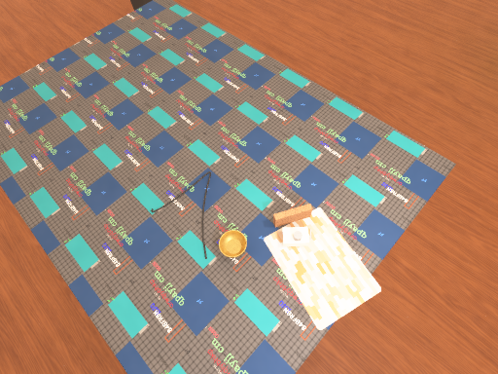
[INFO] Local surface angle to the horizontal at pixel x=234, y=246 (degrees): 1
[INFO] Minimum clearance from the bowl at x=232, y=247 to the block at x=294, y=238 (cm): 10.9
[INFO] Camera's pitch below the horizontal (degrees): 61
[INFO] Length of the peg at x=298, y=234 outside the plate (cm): 2.1
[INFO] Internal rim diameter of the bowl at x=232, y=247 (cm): 7.9
